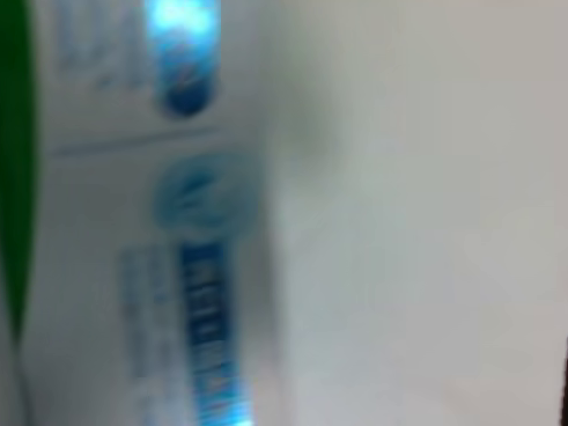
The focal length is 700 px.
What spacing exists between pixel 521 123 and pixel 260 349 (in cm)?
7.7

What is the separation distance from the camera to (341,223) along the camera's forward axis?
155 mm

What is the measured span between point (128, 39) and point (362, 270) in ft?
0.233

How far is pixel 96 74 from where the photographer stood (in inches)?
5.06

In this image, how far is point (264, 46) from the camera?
0.140 meters

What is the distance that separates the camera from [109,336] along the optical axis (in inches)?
5.53

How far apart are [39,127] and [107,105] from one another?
1.3cm

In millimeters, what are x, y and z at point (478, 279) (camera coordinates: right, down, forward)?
(46, 16, 170)

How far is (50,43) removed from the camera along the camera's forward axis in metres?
0.125

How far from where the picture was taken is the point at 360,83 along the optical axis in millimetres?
150

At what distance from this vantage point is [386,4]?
14.8 centimetres

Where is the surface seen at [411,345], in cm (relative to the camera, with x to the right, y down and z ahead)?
(3.0, 3.1, 16.8)

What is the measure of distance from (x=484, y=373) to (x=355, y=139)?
0.069m

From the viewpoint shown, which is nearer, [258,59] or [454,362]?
[258,59]

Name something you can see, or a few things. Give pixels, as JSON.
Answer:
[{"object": "carton", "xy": [155, 257]}]

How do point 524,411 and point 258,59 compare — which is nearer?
point 258,59

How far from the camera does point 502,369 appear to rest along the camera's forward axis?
177 mm
